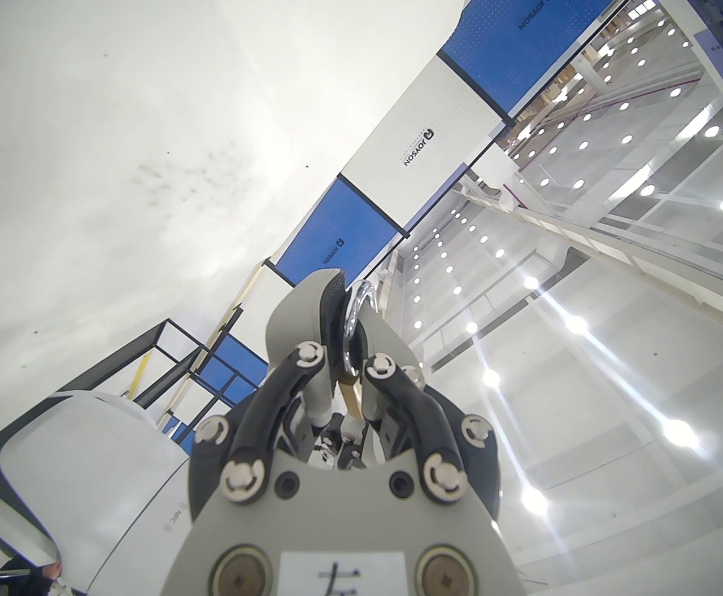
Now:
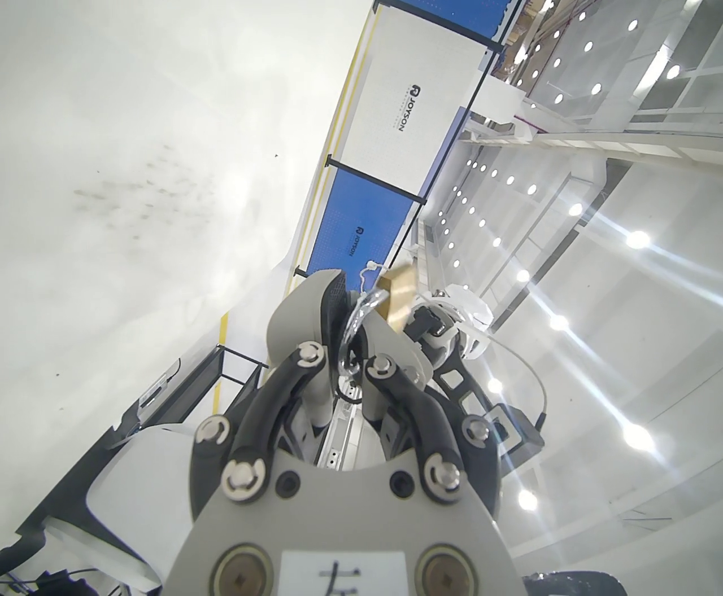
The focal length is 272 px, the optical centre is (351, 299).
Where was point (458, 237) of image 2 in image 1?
[425, 275]
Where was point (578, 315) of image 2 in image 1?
[508, 376]
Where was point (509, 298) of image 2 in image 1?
[454, 344]
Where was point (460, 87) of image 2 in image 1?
[468, 145]
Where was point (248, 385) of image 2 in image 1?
[183, 364]
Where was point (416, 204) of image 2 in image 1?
[399, 235]
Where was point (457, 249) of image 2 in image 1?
[421, 285]
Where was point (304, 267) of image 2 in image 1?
[274, 260]
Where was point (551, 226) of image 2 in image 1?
[507, 290]
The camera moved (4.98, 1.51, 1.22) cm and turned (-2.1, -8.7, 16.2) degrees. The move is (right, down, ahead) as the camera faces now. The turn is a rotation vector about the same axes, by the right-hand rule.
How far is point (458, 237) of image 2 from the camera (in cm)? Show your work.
In image 1: (425, 275)
Lens distortion: small
Corrected for the turn = (425, 275) rotated by (2.1, 8.7, -16.2) degrees = (460, 237)
Parallax in x = 460 − 458 = 2 px, too small to triangulate
Depth ≈ 1099.1 cm
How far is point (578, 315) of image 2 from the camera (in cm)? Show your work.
In image 1: (508, 376)
Lens distortion: too large to triangulate
Depth ≈ 703.7 cm
